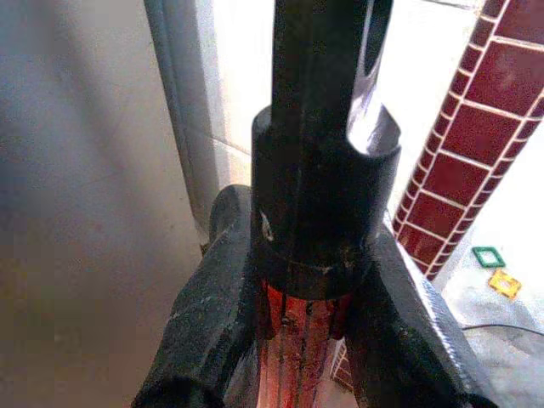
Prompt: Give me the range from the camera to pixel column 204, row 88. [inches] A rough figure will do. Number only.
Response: 19

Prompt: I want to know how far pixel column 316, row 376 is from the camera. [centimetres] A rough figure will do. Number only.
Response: 9

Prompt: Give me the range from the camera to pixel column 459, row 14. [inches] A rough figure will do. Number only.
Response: 10

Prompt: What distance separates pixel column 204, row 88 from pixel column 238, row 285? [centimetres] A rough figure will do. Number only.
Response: 45

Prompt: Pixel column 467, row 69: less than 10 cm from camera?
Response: No

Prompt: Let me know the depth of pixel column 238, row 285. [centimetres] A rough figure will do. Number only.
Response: 6

